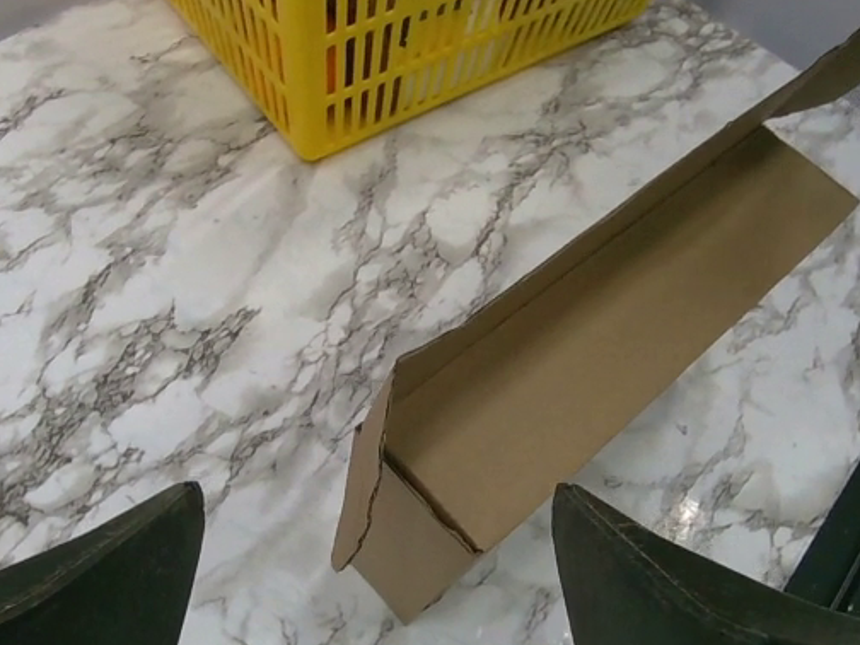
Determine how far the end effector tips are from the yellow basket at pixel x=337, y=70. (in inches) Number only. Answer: 14.9
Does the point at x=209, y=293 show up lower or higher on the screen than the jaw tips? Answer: higher
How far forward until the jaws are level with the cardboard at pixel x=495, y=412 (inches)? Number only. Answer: 2.9
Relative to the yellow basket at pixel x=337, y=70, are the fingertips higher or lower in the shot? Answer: lower
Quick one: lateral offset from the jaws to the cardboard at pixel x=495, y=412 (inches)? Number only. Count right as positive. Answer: 1.5
